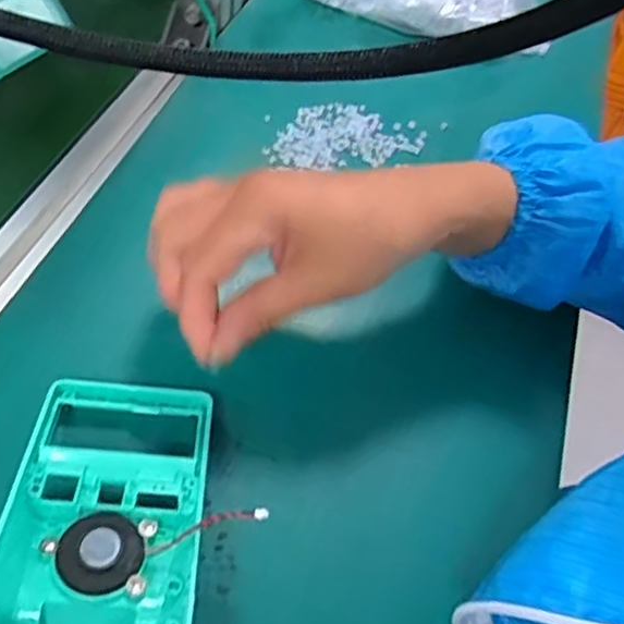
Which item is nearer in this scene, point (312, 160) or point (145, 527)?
point (145, 527)

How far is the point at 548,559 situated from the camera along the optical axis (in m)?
0.258

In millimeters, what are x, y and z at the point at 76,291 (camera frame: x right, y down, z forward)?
(-135, -14, 387)

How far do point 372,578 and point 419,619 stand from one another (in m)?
0.025

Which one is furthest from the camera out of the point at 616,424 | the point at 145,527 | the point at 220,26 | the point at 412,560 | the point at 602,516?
the point at 616,424

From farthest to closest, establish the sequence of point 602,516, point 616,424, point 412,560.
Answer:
point 616,424 → point 412,560 → point 602,516

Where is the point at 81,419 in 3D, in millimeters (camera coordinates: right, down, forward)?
(-113, 50, 341)

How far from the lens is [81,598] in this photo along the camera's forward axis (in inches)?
11.24

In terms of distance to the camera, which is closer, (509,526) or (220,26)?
(509,526)

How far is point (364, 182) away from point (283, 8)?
29.3cm

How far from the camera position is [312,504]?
35.1 centimetres

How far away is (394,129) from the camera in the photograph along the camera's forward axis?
489 millimetres

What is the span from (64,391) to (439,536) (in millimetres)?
193

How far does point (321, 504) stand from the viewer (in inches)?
13.85

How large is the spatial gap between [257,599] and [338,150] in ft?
0.921

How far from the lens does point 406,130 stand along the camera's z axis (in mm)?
489

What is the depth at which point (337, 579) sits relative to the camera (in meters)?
0.336

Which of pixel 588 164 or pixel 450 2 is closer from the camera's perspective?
pixel 588 164

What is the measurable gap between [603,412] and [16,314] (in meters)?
0.958

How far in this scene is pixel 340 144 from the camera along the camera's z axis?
1.547 feet

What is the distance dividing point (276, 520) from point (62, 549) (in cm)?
9.7

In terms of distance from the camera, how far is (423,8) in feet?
1.731

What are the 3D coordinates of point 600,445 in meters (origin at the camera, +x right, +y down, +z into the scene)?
(0.434, 0.190, 1.119)
